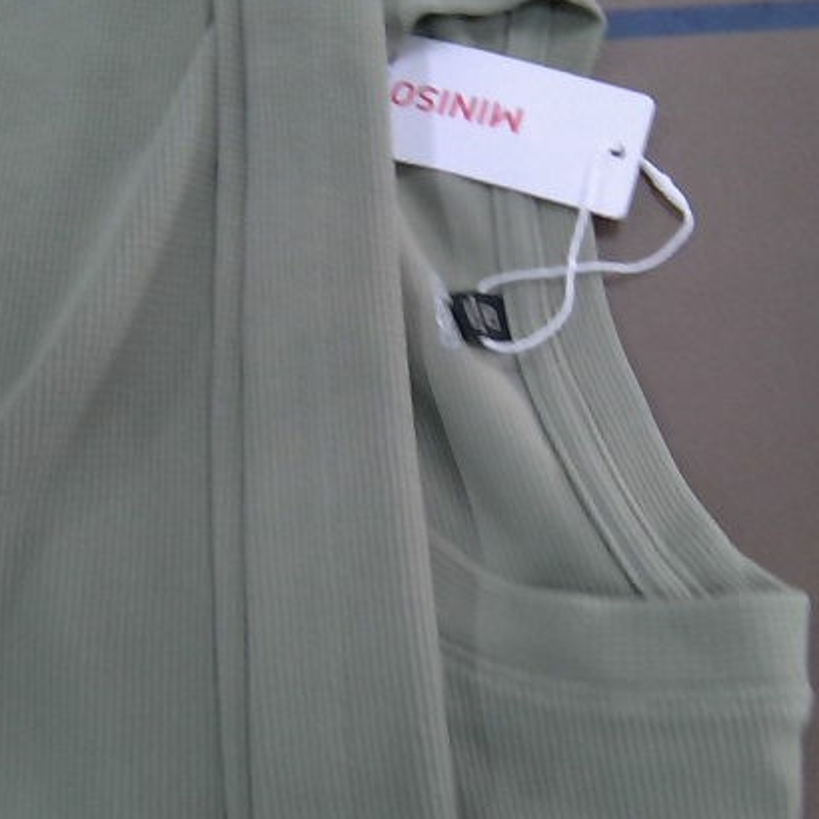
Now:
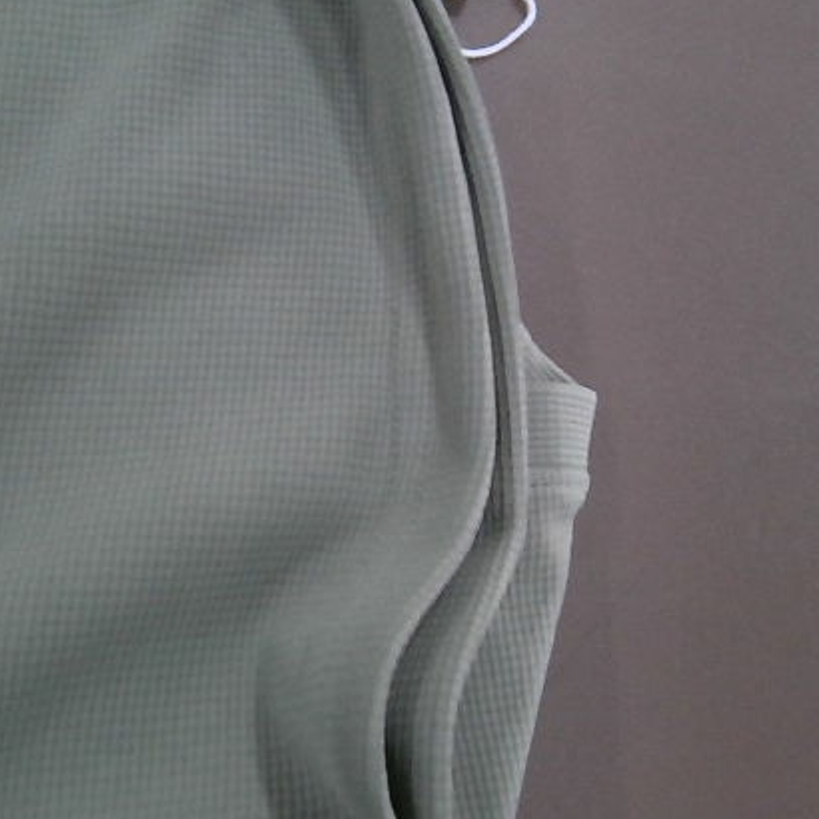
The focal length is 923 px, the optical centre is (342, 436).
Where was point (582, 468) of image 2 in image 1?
[801, 682]
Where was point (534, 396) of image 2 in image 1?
[736, 607]
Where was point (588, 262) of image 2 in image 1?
[782, 455]
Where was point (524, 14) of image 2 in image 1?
[681, 221]
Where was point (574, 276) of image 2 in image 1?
[768, 471]
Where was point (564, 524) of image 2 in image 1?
[789, 743]
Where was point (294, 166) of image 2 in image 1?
[470, 403]
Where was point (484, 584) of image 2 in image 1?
out of view
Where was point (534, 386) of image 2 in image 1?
[735, 597]
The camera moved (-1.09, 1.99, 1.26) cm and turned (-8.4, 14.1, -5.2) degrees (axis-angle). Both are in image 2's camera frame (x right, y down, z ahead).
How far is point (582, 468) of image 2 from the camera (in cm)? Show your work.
Same point in image 1: (801, 682)
Lens distortion: small
Without the rotation = (801, 682) rotated by (8.4, -14.1, 5.2) degrees = (520, 554)
Disparity in y = 554 − 468 = 86 px
Pixels from centre = 554 − 436 = 118 px
Depth = (focal length × move down − pixels from centre × move ahead) ÷ disparity = (923 × 1.99 − 118 × 1.26) ÷ 86 = (1836.77 − 148.68) ÷ 86 = 1688.09 ÷ 86 = 19.6 cm
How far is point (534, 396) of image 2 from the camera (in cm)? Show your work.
Same point in image 1: (736, 607)
Lens distortion: small
Without the rotation = (736, 607) rotated by (8.4, -14.1, 5.2) degrees = (475, 485)
Disparity in y = 485 − 396 = 89 px
Pixels from centre = 485 − 436 = 49 px
Depth = (focal length × move down − pixels from centre × move ahead) ÷ disparity = (923 × 1.99 − 49 × 1.26) ÷ 89 = (1836.77 − 61.74) ÷ 89 = 1775.03 ÷ 89 = 19.9 cm
